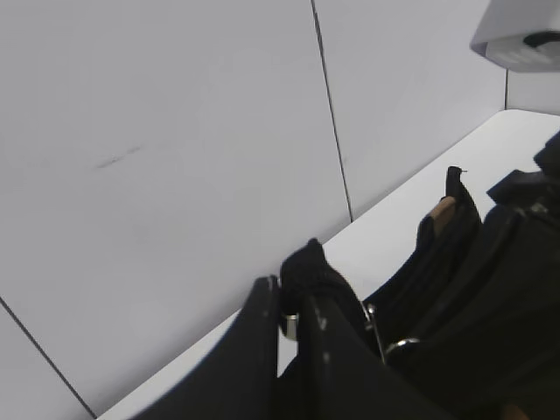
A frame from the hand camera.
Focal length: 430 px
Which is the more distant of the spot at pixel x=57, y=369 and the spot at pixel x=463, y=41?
spot at pixel x=463, y=41
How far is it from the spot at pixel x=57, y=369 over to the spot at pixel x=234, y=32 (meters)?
0.37
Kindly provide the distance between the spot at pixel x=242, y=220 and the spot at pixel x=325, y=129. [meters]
0.16
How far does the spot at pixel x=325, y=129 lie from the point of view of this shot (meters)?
0.54
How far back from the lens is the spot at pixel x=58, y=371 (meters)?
0.41
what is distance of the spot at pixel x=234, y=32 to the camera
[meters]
0.43
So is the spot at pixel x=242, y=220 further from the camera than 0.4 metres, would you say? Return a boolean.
True
